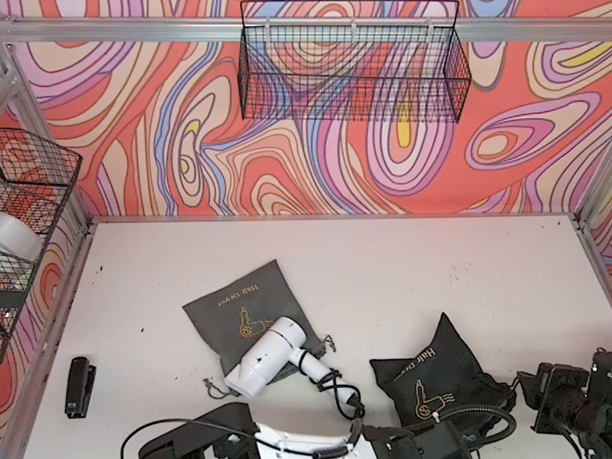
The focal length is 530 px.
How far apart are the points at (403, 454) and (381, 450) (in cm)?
5.9
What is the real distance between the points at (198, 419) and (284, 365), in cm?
46.0
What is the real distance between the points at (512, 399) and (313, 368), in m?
0.34
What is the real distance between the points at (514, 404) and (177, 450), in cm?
56.9
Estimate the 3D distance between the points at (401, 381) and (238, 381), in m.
0.28
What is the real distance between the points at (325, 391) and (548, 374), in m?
0.36
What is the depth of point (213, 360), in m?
0.98
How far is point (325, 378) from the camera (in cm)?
91.6
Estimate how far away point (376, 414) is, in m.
0.93
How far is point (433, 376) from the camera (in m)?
0.91
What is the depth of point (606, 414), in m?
0.63
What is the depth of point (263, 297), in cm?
107.0
